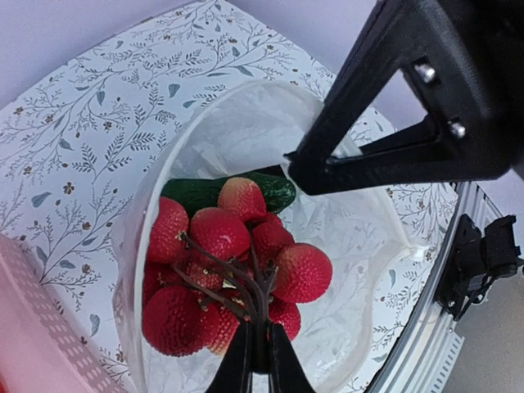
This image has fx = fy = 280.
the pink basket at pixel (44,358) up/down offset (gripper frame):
down by 118 mm
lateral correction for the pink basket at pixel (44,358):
left
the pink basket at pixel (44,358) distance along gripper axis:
24 mm
